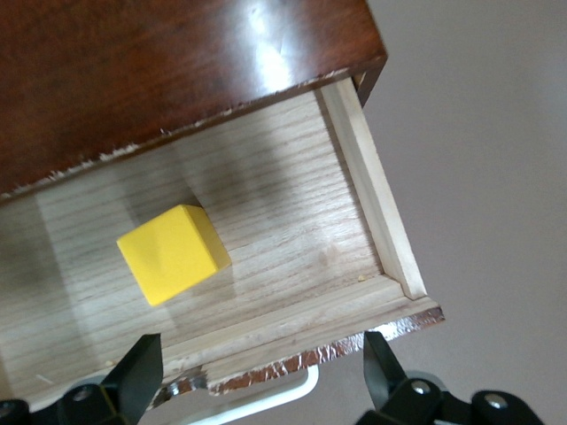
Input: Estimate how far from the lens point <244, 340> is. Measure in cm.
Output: The camera is 22.6 centimeters from point <244, 340>.
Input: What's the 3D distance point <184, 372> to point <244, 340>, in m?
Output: 0.043 meters or so.
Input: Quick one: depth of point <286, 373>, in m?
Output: It's 0.197 meters away.
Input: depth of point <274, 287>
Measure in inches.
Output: That's 10.3 inches.
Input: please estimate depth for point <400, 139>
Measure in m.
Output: Estimated at 0.380 meters.
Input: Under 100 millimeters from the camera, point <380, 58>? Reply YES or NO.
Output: NO
